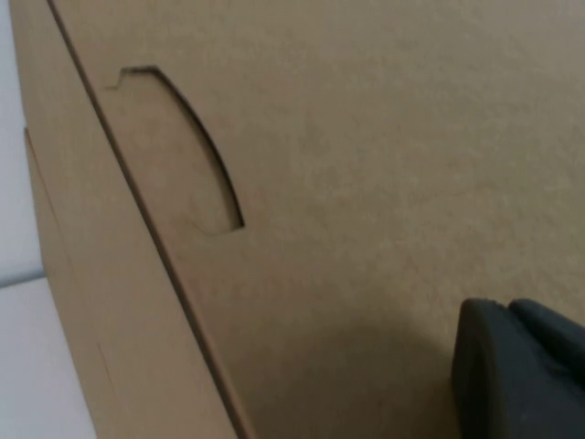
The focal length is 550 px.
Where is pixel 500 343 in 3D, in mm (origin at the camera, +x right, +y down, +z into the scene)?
(33, 19, 89)

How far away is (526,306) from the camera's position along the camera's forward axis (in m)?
0.11

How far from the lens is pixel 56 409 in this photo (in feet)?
1.25

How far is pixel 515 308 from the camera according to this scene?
10.7 centimetres

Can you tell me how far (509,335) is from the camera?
0.299 ft

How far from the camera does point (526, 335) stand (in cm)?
9.4

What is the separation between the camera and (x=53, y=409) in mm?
382

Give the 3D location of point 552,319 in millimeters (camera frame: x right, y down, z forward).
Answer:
(46, 17, 100)

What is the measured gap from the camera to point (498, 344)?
0.08 metres

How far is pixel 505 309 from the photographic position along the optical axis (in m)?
0.11

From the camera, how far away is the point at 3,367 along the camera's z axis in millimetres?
394
